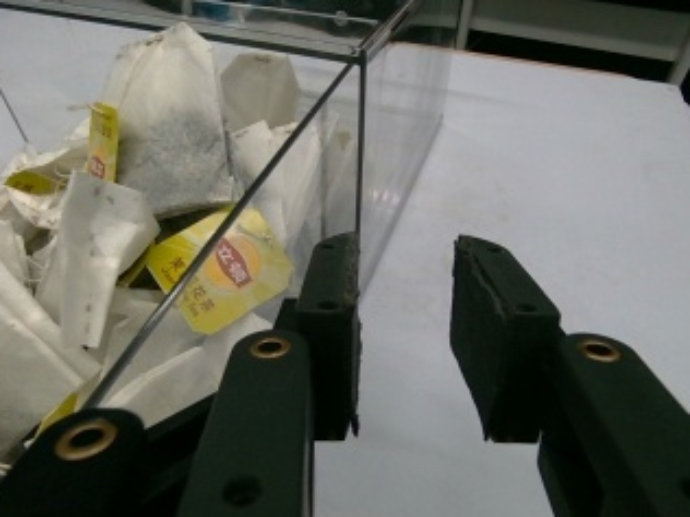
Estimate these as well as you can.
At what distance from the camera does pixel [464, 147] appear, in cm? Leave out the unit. 30.8
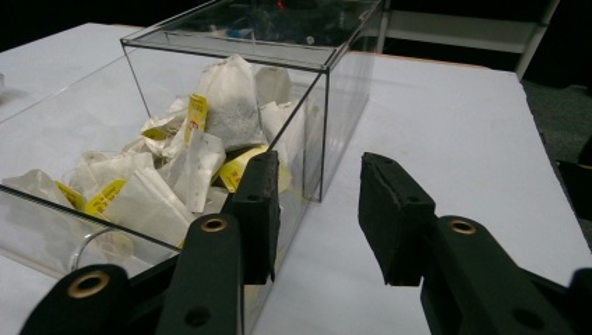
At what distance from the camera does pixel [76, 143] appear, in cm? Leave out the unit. 19.6
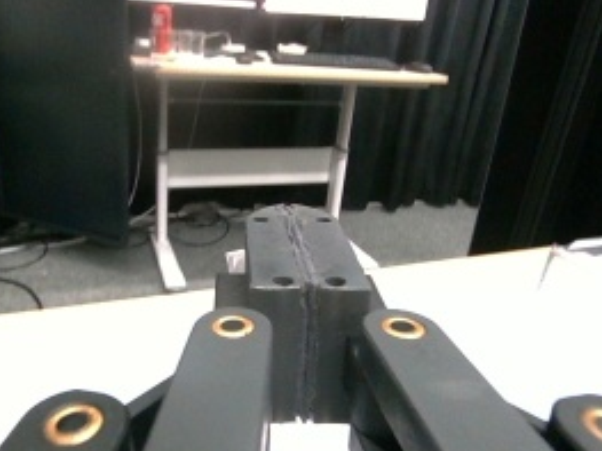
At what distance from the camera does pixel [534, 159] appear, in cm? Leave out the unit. 150.7
